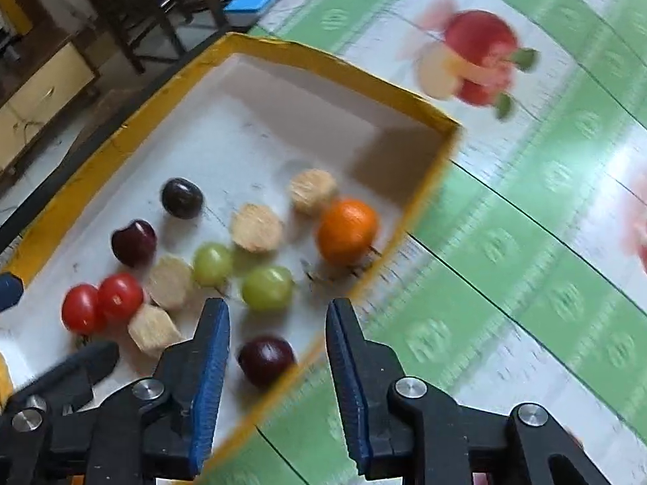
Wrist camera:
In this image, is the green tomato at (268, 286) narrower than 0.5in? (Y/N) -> N
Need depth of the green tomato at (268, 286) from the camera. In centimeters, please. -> Roughly 20.5cm.
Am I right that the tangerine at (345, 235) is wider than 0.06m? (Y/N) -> N
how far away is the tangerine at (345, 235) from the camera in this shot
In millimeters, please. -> That's 197mm.
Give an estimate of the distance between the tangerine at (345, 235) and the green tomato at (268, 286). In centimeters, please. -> I'd say 4.7cm.
